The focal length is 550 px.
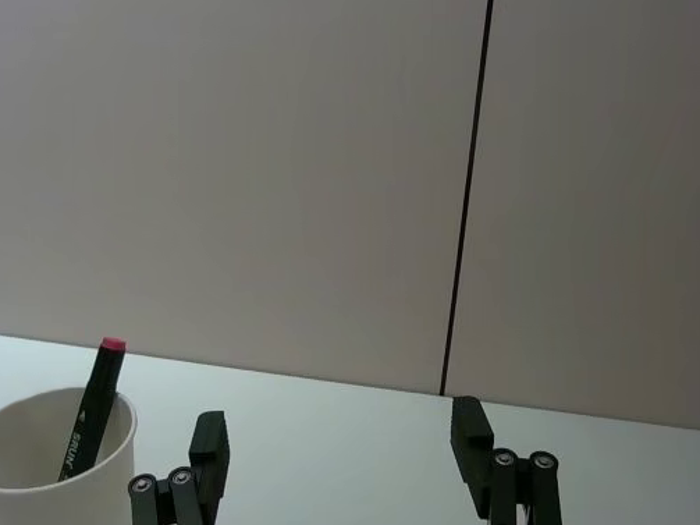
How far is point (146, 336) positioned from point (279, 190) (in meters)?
0.25

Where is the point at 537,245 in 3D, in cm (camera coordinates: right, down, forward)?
(18.5, -1.6, 54.4)

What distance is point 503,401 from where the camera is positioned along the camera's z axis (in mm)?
614

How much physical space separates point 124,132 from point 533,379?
1.663 ft

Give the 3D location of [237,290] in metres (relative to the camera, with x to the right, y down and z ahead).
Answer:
(-0.126, 0.031, 0.606)

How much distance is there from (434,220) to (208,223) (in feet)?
0.78

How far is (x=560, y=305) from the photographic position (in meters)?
0.56

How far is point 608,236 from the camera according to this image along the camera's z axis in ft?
1.74

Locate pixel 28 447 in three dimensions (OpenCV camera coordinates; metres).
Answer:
(-0.213, 0.123, 0.353)

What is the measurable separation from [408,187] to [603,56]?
203 millimetres

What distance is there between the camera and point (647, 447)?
56.2cm

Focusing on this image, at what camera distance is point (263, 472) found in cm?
49.3

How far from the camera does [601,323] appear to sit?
22.27 inches

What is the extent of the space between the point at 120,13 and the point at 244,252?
0.862 feet

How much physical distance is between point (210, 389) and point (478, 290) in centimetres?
30.2

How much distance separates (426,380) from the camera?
618 millimetres

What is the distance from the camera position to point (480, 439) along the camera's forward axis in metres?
0.15

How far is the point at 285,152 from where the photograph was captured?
0.54m
